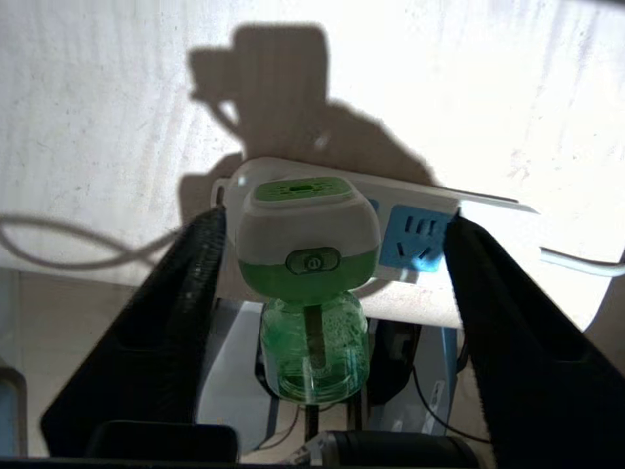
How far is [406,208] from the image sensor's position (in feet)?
0.699

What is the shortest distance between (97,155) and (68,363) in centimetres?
109.1

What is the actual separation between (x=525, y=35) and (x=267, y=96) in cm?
13.9

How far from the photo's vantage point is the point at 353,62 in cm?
22.3

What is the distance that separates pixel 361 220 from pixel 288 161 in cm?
10.8

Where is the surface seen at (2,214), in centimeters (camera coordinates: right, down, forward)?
(-17.2, -1.1, 23.0)

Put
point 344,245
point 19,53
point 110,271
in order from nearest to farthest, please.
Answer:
point 344,245 → point 19,53 → point 110,271

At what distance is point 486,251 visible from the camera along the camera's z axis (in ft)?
0.342

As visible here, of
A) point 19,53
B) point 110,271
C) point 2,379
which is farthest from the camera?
point 2,379

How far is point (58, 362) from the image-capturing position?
109.7 centimetres

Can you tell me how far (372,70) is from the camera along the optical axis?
22.5 cm

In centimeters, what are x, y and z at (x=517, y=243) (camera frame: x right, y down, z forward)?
(11.1, 0.5, 23.3)

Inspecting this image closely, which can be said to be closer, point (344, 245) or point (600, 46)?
point (344, 245)

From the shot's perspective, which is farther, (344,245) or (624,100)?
(624,100)

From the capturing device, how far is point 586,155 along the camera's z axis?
24.6 centimetres

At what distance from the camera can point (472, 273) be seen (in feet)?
0.342

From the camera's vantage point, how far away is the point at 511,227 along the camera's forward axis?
22.9 cm

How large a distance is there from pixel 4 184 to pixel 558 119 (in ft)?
1.004

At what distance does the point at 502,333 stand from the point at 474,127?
0.572 ft

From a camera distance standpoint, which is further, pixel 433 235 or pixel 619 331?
pixel 619 331

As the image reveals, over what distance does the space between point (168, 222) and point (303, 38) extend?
0.122m

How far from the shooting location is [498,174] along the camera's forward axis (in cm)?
24.5

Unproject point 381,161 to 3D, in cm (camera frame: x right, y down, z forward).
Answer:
(3.8, -4.1, 24.0)
